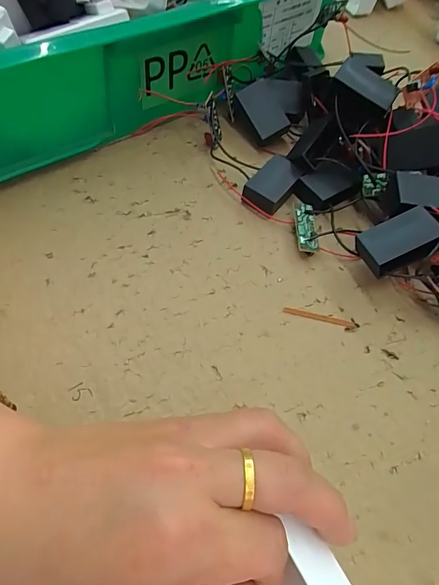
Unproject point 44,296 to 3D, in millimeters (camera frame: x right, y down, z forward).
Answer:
(-113, 2, 253)

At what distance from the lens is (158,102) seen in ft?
1.080

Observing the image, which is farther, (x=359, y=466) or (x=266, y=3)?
(x=266, y=3)

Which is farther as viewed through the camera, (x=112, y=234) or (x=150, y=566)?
(x=112, y=234)

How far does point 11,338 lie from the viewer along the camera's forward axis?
23.4 centimetres

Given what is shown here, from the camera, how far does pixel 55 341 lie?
23.6cm

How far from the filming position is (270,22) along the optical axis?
1.129ft

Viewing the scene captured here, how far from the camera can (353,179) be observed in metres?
0.301

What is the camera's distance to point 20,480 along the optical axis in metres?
0.139

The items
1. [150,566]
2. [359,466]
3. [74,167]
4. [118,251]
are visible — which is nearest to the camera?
[150,566]

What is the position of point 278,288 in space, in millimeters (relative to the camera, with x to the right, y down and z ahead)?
(41, -2, 270)

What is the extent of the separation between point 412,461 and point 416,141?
0.218 metres

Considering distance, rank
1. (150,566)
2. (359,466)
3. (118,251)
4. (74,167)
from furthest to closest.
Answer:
1. (74,167)
2. (118,251)
3. (359,466)
4. (150,566)

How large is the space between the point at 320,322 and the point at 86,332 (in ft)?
0.491

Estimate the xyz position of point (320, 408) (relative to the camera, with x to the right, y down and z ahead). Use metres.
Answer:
(0.059, 0.067, 0.228)

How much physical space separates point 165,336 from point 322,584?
14.7 centimetres

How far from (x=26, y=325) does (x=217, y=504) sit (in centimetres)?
17.1

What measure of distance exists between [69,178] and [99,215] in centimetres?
4.5

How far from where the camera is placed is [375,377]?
0.240m

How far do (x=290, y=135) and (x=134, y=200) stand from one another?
15.9 centimetres

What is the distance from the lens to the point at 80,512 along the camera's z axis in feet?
0.411

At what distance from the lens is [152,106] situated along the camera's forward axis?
0.332 metres
